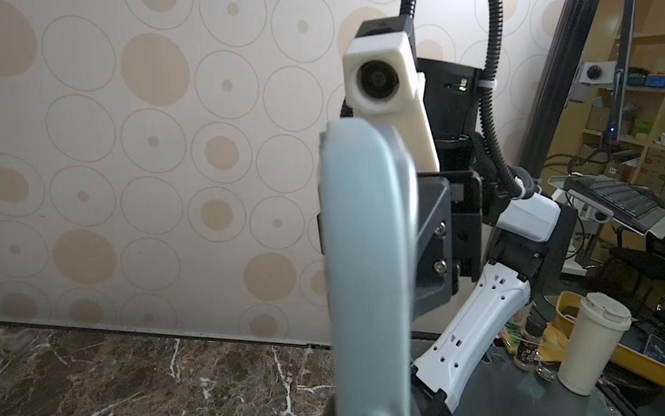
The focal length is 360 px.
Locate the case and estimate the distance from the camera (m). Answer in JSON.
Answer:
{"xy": [367, 274], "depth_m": 0.054}

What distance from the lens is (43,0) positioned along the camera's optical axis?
591 mm

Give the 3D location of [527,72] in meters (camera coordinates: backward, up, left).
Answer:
(-0.652, 0.241, -0.370)

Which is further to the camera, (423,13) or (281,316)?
(281,316)

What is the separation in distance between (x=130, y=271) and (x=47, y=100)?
305 mm

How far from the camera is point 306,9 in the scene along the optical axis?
1.993 feet

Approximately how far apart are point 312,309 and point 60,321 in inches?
19.02

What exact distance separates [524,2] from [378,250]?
29.26 inches

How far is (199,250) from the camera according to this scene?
730 mm

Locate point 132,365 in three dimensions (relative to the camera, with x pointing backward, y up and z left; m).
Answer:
(-0.625, -0.238, 0.321)

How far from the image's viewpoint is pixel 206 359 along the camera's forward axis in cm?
65.9

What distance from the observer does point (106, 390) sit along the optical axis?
1.885 feet

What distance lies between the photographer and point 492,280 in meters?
0.49

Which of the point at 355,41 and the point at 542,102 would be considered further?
the point at 542,102

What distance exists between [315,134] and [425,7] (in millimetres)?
282

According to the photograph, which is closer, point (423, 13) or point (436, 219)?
point (436, 219)

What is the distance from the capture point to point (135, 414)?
0.55 metres

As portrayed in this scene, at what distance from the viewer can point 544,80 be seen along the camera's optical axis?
645 mm
